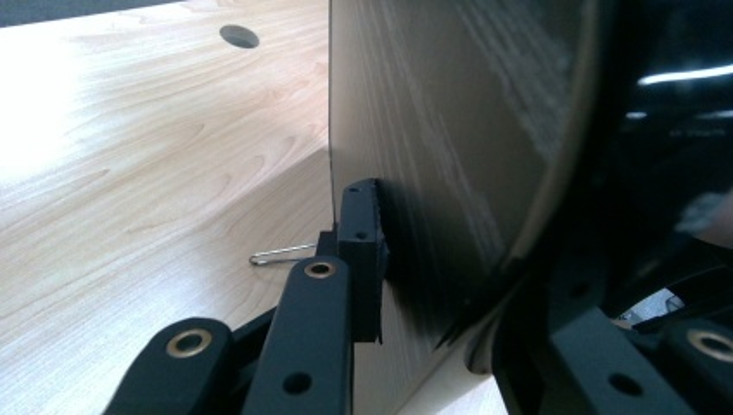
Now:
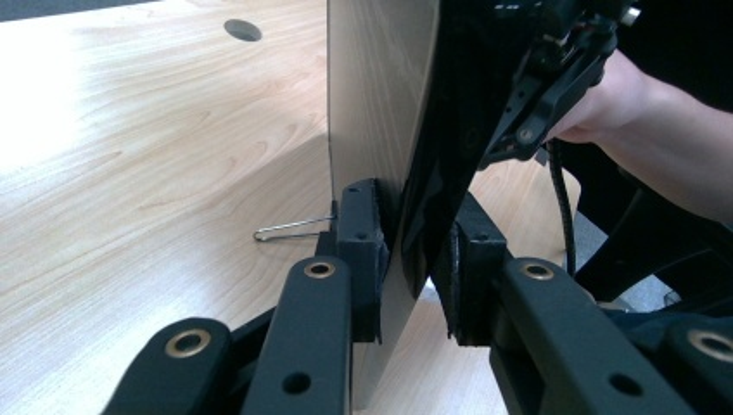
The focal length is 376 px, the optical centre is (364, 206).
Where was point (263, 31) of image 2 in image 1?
[261, 37]
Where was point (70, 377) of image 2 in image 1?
out of view
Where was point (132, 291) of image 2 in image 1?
[117, 325]
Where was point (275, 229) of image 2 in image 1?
[272, 253]
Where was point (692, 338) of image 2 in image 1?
on the gripper
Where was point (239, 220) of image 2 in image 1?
[234, 243]
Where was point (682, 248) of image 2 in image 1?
[695, 265]
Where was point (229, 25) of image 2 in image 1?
[224, 30]
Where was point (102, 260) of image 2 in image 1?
[86, 291]
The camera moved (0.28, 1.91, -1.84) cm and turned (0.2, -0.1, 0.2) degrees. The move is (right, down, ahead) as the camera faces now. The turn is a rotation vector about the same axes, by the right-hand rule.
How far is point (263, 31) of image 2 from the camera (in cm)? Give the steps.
Match in image 1: (261, 37)
Lens distortion: small
With the camera's turn undone = (261, 37) rotated by (-0.2, 0.1, -0.2) degrees = (261, 39)
Parallax in y = 39 − 31 = 8 px, too small to triangulate
Depth ≈ 51.6 cm
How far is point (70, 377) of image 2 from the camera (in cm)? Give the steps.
Match in image 1: out of view, so can't triangulate
Depth ≈ 21.8 cm
